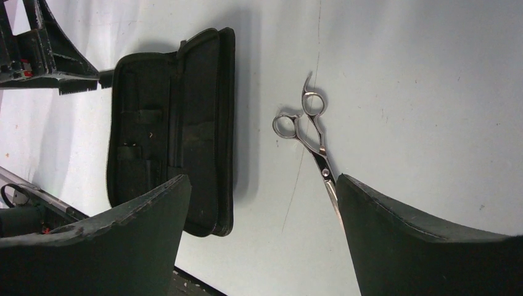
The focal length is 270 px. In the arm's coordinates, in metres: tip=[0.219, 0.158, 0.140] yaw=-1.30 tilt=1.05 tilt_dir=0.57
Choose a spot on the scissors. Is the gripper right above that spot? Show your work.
Scissors: at (318, 153)
Going straight down, the gripper lands at: (319, 177)
Offset right in the picture: about 0.000 m
Offset up in the picture: about 0.023 m
Picture right, in the arm's axes = (cos(yaw), sin(yaw)) = (cos(-1.30), sin(-1.30)) = (0.267, -0.964)
Picture up, in the arm's axes = (-sin(yaw), cos(yaw)) = (0.964, 0.267)
Move = offset right * picture right + offset up * picture up = 0.000 * (0.267, -0.964) + 0.023 * (0.964, 0.267) = (0.022, 0.006) m
Goal = tip + move = (0.219, 0.158) + (0.022, 0.006) = (0.241, 0.164) m
Distance to move = sqrt(0.022^2 + 0.006^2) = 0.023 m
Lined up (within 0.02 m)? 0.023 >= 0.02, so no
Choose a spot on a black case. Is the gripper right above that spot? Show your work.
Black case: at (173, 86)
Going straight down, the gripper lands at: (319, 177)
Offset right in the picture: about -0.181 m
Offset up in the picture: about 0.112 m
Picture right, in the arm's axes = (cos(yaw), sin(yaw)) = (cos(-1.30), sin(-1.30)) = (0.267, -0.964)
Picture up, in the arm's axes = (-sin(yaw), cos(yaw)) = (0.964, 0.267)
Move = offset right * picture right + offset up * picture up = -0.181 * (0.267, -0.964) + 0.112 * (0.964, 0.267) = (0.060, 0.204) m
Goal = tip + move = (0.219, 0.158) + (0.060, 0.204) = (0.279, 0.362) m
Distance to move = sqrt(0.060^2 + 0.204^2) = 0.213 m
Lined up (within 0.02 m)? 0.213 >= 0.02, so no
